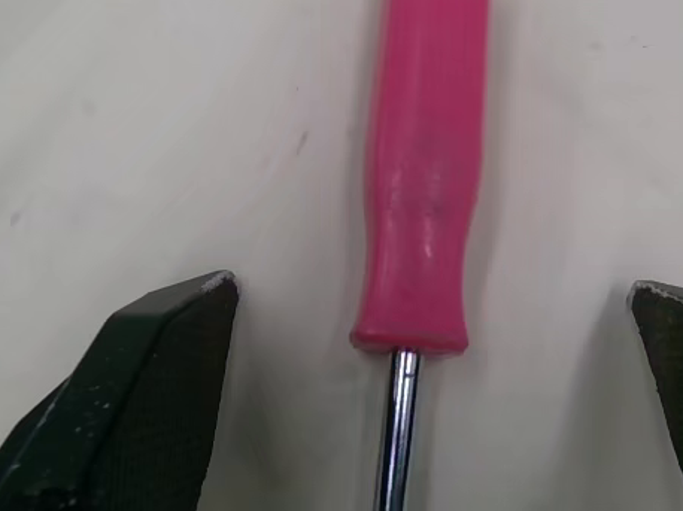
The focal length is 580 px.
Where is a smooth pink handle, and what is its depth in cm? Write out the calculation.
Position in the image: (424, 161)
Edge pixels: (371, 119), (481, 128)
Apparent span = √((481 - 371)² + (128 - 119)²) = 110 px
Actual span ≈ 1.9 cm
Distance = focal length · actual span / apparent span = 580 · 1.9 / 110 = 10.0 cm
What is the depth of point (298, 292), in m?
0.100
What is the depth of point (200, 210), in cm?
10.4
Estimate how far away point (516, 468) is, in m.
0.093
